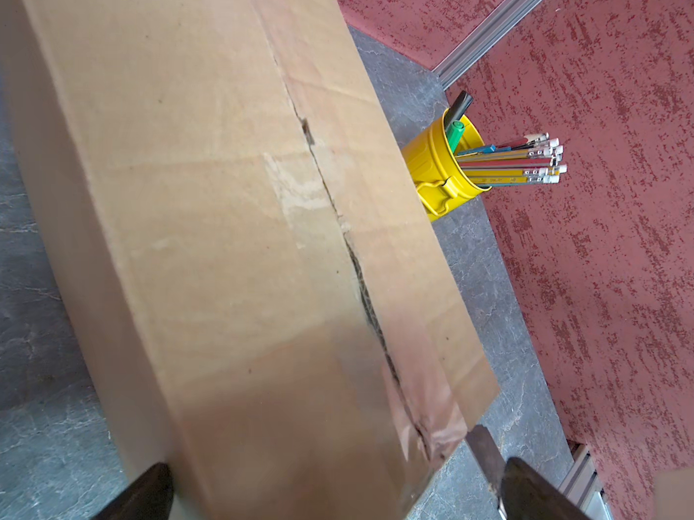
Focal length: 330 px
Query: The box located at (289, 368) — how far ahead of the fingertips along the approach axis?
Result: ~0.019 meters.
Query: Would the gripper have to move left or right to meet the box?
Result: Left.
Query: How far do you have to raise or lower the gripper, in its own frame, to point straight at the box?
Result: Up: 0.023 meters.
